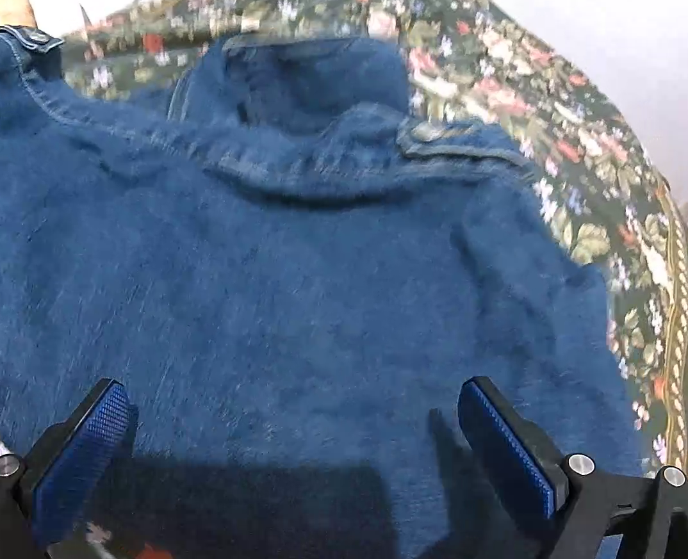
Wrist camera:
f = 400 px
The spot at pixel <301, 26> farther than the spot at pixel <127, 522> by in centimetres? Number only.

26.8

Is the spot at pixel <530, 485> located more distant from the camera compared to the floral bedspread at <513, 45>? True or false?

False.

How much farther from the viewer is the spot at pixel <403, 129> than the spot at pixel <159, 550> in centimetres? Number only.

8.6

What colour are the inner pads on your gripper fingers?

The inner pads are blue.

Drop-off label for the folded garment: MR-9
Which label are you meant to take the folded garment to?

I'm meant to take it to MR-9.

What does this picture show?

It shows a blue denim garment spread out on floral fabric, with my two gripper fingers at the lower edges of the view.

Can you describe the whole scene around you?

A denim garment with stitched seams and buttoned tabs fills most of my view, lying on a dark fabric patterned with flowers and leaves. A pale, plain surface shows in the upper right corner. My black gripper fingers reach in from the bottom left and bottom right, and there are shadows on the denim near them.

